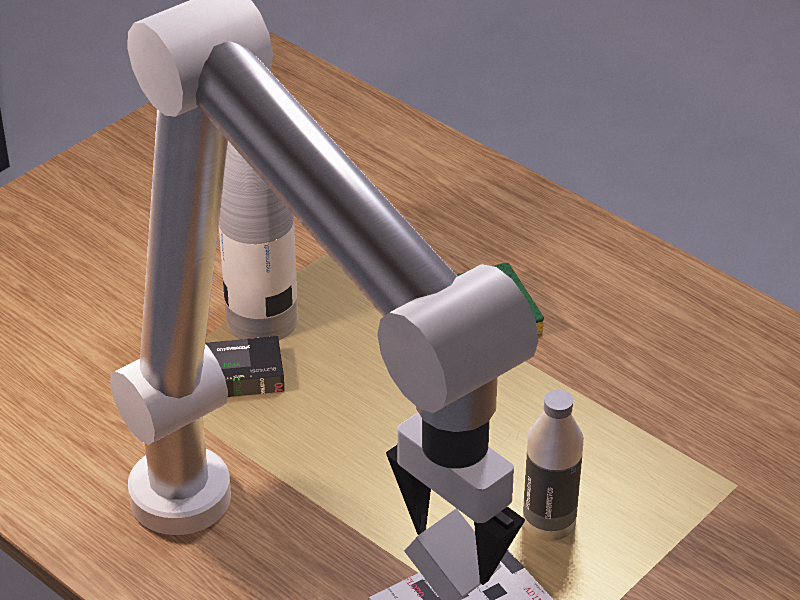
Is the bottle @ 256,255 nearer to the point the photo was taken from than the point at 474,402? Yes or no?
No

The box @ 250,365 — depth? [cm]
226

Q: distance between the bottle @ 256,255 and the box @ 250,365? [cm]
13

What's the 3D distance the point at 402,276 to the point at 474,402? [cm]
11

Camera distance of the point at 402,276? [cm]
149

